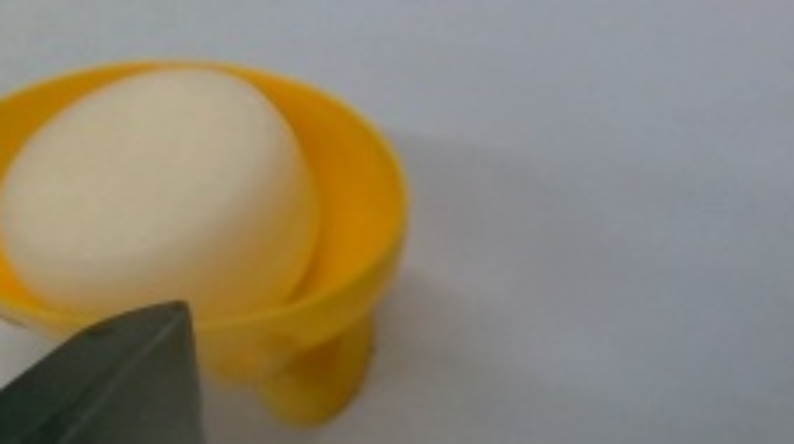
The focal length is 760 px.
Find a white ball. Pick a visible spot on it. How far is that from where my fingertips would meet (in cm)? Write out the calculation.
Where the fingertips would meet: at (548, 323), depth ≈ 11.2 cm
White ball: at (159, 204), depth ≈ 15.6 cm
Forward = object depth − fingertip depth = 15.6 − 11.2 = 4.4 cm
Right of the fingertips ≈ -7.6 cm
Down from the fingertips ≈ -2.2 cm
Total distance = √(forward² + right² + down²) = √(4.4² + (-7.6)² + (-2.2)²) = 9.1 cm
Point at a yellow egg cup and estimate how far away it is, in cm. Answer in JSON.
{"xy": [292, 347], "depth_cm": 15.3}
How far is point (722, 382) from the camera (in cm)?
18.1
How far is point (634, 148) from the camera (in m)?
0.228
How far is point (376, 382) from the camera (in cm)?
19.4
